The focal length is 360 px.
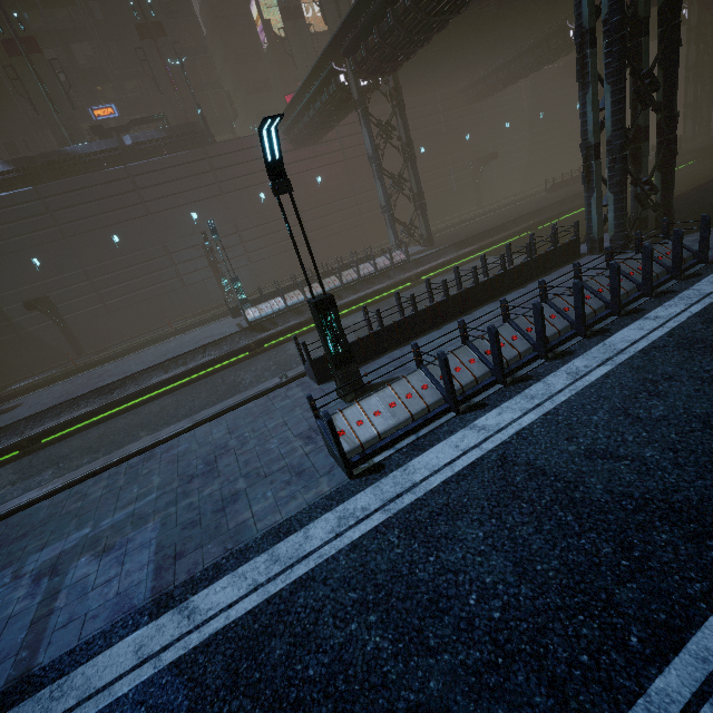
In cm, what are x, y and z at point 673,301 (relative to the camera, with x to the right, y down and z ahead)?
(718, -125, 808)

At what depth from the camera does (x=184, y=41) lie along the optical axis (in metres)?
34.5

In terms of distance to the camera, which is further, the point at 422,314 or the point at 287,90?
the point at 287,90

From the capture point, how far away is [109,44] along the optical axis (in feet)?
110

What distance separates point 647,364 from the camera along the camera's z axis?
6324 mm

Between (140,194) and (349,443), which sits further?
(140,194)

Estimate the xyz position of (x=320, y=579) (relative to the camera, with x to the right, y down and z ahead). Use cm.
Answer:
(-45, 278, 444)

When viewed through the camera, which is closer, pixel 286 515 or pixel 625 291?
pixel 286 515

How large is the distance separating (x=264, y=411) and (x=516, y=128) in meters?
47.8

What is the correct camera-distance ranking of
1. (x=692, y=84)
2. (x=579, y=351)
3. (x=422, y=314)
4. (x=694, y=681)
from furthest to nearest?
(x=692, y=84)
(x=422, y=314)
(x=579, y=351)
(x=694, y=681)

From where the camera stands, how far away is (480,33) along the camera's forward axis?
24438 mm

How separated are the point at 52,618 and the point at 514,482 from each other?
6866 millimetres

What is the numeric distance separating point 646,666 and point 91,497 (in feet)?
31.7

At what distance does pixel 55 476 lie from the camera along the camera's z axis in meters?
12.1

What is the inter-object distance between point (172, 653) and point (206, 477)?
339cm

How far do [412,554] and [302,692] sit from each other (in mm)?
1737

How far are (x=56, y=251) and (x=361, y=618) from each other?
110 feet

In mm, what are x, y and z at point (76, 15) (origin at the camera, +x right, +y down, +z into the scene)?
(-25666, -31279, 32656)

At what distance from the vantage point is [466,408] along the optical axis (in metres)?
6.70

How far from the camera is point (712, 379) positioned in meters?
5.54

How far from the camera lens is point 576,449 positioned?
509 centimetres

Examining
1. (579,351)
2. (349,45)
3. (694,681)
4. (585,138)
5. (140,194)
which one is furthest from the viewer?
(140,194)

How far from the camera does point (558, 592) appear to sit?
3.55 m
